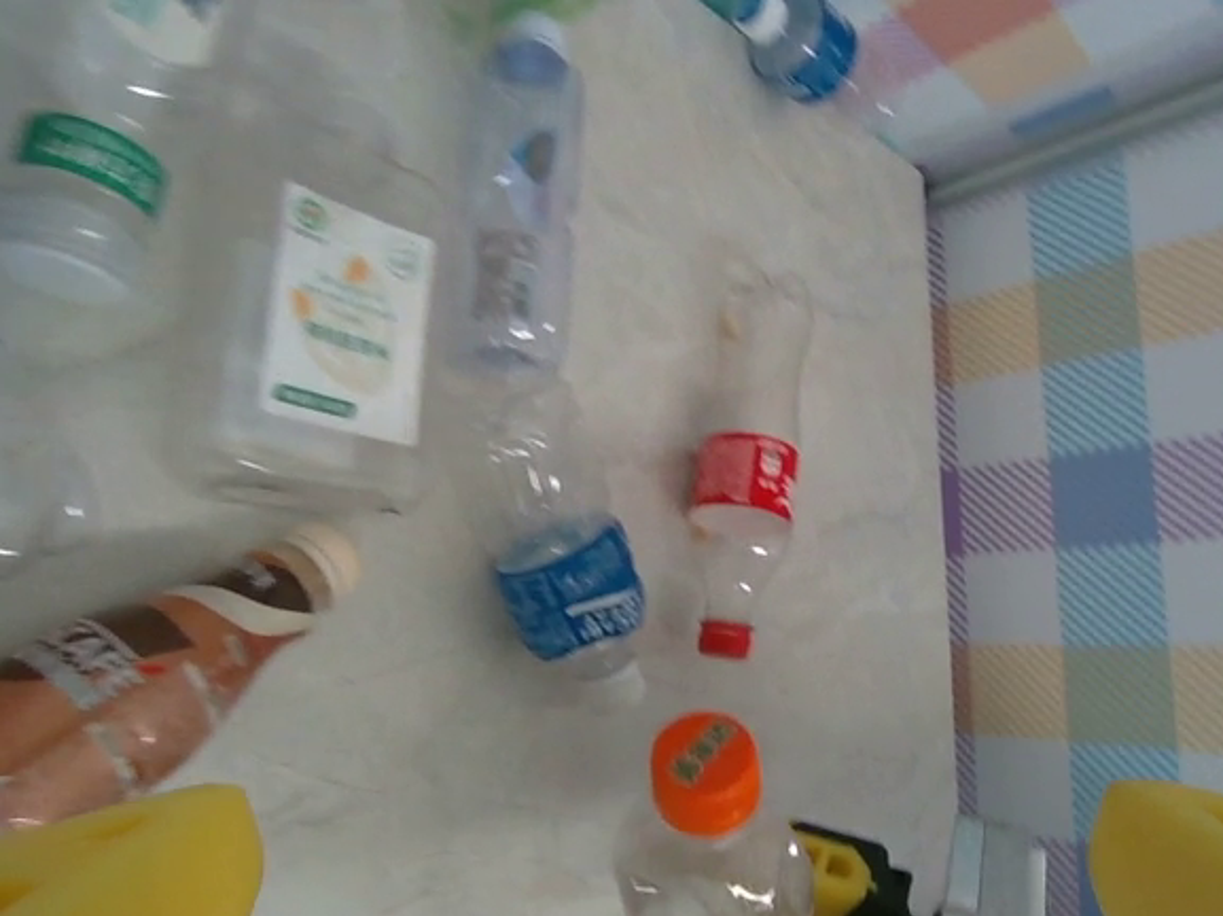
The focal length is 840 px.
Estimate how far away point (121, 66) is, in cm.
26.0
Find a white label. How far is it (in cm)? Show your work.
Location: (350, 274)
Opposite edges: (337, 429), (362, 214)
Span in the image = √((362 − 337)² + (429 − 214)²) = 216 px
Actual span ≈ 8.5 cm
Depth = focal length × actual span ÷ span in the image = 840 × 8.5 ÷ 216 = 33.1 cm
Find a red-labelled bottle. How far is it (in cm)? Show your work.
Location: (742, 514)
Opposite edges: (698, 454), (796, 469)
Span in the image = √((796 − 698)² + (469 − 454)²) = 99 px
Actual span ≈ 5.9 cm
Depth = focal length × actual span ÷ span in the image = 840 × 5.9 ÷ 99 = 50.1 cm
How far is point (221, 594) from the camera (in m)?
0.281
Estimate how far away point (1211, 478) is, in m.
0.692
